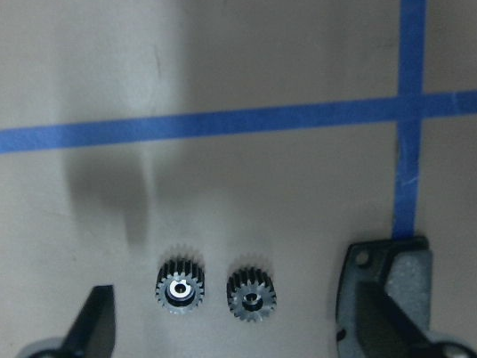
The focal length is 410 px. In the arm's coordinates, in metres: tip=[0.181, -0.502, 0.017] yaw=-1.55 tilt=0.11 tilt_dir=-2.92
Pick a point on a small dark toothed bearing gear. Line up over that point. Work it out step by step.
Small dark toothed bearing gear: at (179, 290)
Going straight down, the gripper lands at: (227, 259)
Offset right in the image ≈ -0.021 m
Offset up in the image ≈ -0.012 m
Image right, in the arm's axes = (cos(yaw), sin(yaw)) = (cos(-1.55), sin(-1.55)) = (0.021, -1.000)
Image up, in the arm's axes = (-sin(yaw), cos(yaw)) = (1.000, 0.021)
Move = offset right × image right + offset up × image up = -0.021 × (0.021, -1.000) + (-0.012) × (1.000, 0.021) = (-0.012, 0.021) m
Target = tip + move = (0.181, -0.502) + (-0.012, 0.021) = (0.169, -0.481) m
Distance to move = √((-0.012)² + 0.021²) = 0.024 m
Lined up before moving (within 0.02 m)? 0.024 ≥ 0.02, so no
